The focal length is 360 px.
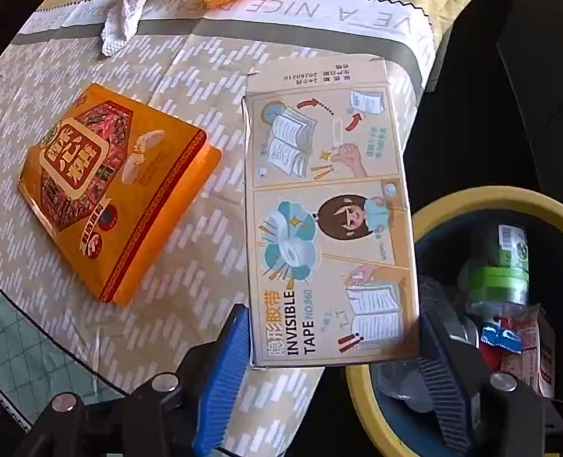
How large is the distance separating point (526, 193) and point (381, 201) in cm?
18.6

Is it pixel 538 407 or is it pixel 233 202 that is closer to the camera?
pixel 538 407

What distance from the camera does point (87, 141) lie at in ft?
0.779

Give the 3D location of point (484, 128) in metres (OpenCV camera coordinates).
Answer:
(0.570, -0.290, 0.871)

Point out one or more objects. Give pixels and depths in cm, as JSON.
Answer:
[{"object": "flat invisible-tape box", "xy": [326, 216], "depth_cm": 11.8}, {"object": "plastic bottle", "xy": [497, 274], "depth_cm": 23.2}]

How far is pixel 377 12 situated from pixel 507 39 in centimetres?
93.0

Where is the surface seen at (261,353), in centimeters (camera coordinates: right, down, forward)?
(-0.8, 4.2, 11.6)

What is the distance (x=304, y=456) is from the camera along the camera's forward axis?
783mm

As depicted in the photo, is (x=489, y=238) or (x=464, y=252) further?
(x=464, y=252)

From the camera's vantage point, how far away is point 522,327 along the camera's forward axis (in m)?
0.251

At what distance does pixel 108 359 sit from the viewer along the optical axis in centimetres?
20.9

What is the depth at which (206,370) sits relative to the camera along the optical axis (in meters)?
0.087

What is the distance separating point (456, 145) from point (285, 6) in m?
0.779

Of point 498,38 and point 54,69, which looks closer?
point 54,69

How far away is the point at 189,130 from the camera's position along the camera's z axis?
20.9 centimetres

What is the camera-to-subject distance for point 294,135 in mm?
124

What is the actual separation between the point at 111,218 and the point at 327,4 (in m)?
0.233

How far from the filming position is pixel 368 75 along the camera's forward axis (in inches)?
4.84
